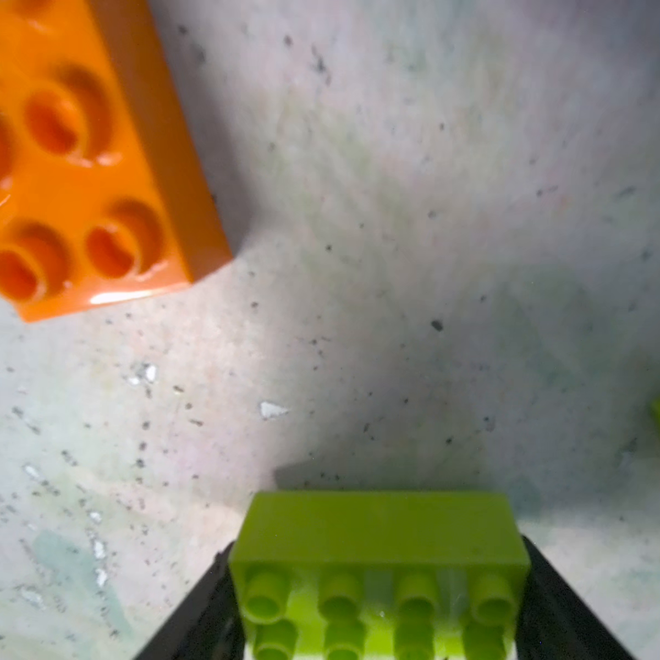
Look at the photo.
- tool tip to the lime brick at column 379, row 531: 1.7 centimeters
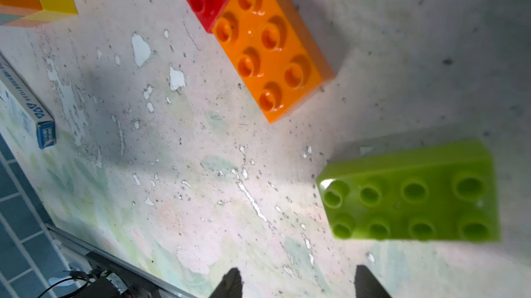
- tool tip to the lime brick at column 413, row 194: 5.9 centimeters
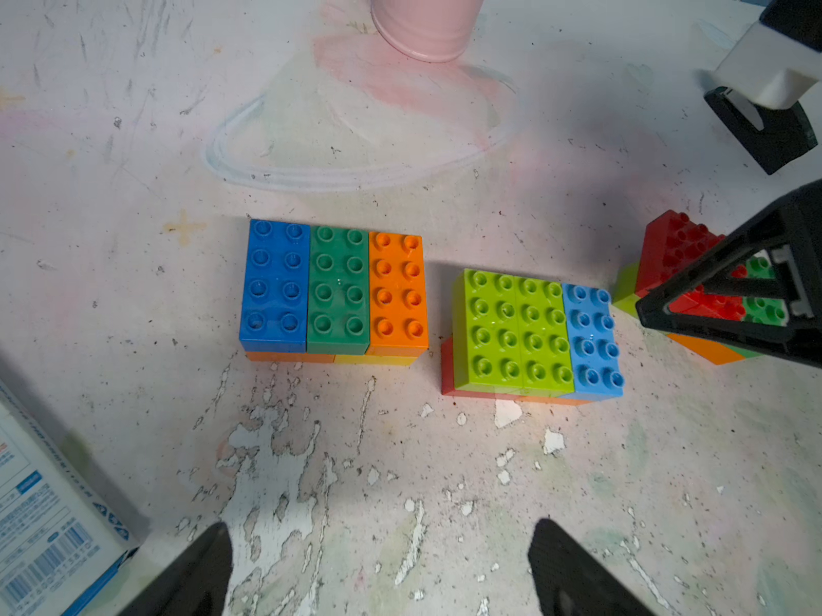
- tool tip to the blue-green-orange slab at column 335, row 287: 11.6 centimeters
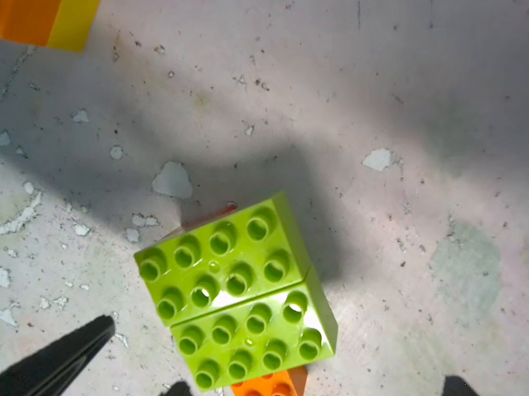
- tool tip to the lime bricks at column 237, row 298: 5.2 centimeters
